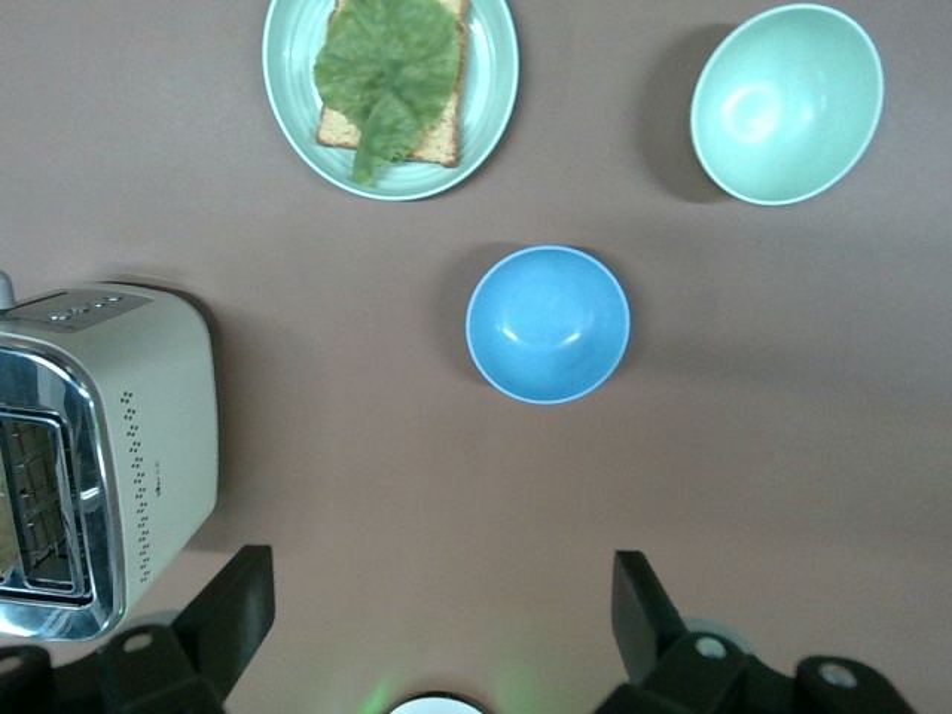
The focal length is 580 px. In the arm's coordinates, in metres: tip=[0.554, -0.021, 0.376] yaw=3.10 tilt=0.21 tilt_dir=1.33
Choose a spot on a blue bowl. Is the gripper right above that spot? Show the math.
Blue bowl: pixel (546, 316)
Spot straight below the gripper: (484, 319)
Offset right in the image ≈ 0.055 m
Offset up in the image ≈ -0.004 m
Image right, in the arm's axes = (cos(yaw), sin(yaw)) = (cos(3.10), sin(3.10)) = (-0.999, 0.042)
Image up, in the arm's axes = (-sin(yaw), cos(yaw)) = (-0.042, -0.999)
Move = offset right × image right + offset up × image up = 0.055 × (-0.999, 0.042) + (-0.004) × (-0.042, -0.999) = (-0.055, 0.006) m
Goal = tip + move = (0.554, -0.021) + (-0.055, 0.006) = (0.499, -0.015) m
Distance to move = √((-0.055)² + 0.006²) = 0.055 m
Lined up (within 0.02 m)? 0.055 ≥ 0.02, so no
